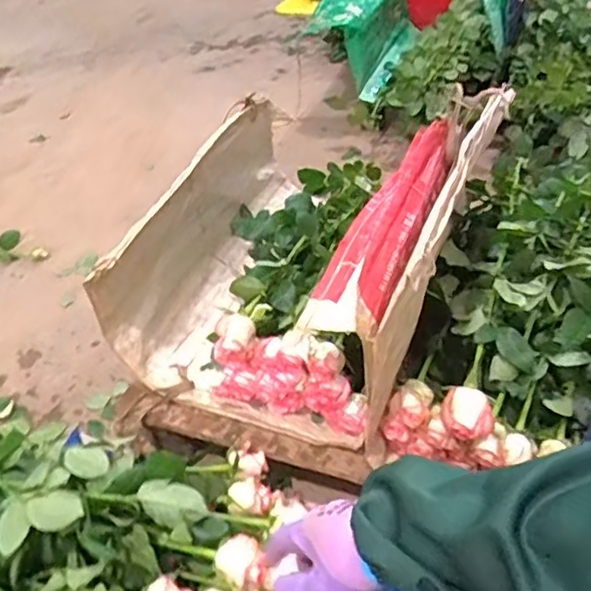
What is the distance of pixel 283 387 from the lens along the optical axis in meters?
0.789

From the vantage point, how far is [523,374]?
29.48 inches

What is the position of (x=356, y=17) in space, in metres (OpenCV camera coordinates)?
(0.163, -0.738, 1.573)

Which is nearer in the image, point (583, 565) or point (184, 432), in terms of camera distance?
point (583, 565)

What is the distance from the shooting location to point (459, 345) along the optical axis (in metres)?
0.788

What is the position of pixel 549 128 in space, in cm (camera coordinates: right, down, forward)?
(58.7, -38.5, 136.6)

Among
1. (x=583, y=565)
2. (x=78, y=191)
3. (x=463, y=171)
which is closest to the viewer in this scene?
(x=583, y=565)

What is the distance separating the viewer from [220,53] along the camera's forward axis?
2307 millimetres

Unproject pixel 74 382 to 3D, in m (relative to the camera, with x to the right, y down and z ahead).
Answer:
(-0.401, 0.158, 1.073)

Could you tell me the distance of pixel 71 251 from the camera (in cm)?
138.1

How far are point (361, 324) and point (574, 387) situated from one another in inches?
12.35

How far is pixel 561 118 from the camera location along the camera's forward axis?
52.75 inches

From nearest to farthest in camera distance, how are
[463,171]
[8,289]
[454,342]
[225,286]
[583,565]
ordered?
[583,565] < [463,171] < [454,342] < [225,286] < [8,289]

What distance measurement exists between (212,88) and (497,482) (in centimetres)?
200.2

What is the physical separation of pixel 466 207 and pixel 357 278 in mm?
606

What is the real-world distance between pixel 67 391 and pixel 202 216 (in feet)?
1.307

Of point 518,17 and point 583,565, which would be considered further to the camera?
point 518,17

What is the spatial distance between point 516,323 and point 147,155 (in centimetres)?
129.6

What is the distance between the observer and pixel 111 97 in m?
2.005

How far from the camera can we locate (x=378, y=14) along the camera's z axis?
1.751 m

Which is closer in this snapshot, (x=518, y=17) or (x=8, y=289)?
(x=8, y=289)

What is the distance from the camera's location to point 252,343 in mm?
799

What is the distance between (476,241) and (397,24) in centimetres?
123.7
